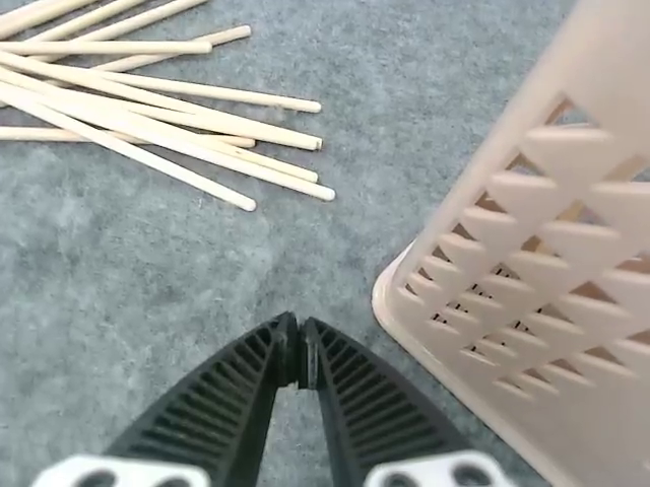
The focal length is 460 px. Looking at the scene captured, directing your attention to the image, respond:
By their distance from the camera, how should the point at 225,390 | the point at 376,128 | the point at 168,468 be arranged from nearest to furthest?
the point at 168,468, the point at 225,390, the point at 376,128

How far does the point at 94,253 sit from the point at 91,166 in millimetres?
42

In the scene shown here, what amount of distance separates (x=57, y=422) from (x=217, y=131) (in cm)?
13.7

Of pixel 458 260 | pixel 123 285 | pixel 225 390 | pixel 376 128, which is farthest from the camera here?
pixel 376 128

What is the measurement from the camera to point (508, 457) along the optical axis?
18.1cm

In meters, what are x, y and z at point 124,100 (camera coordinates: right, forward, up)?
(-0.093, 0.220, 0.067)

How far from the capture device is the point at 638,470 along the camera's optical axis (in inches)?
5.58

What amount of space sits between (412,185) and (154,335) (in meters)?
0.136

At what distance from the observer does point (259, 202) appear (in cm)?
21.0

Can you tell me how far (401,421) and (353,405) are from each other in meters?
0.010

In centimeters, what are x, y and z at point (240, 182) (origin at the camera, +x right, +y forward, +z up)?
(-3.7, 21.3, 2.7)

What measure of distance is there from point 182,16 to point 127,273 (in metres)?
0.150

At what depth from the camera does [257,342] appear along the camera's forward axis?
120 millimetres

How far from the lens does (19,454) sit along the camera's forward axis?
157 millimetres

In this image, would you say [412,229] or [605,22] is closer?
[605,22]

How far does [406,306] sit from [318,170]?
80 millimetres

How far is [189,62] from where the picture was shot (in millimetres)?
239

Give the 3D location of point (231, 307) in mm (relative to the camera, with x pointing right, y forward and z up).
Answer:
(-37, 188, -27)

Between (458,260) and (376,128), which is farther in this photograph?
(376,128)

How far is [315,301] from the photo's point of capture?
7.67 inches

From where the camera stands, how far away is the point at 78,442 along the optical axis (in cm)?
16.1

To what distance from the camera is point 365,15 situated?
10.65 inches

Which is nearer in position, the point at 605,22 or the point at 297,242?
the point at 605,22
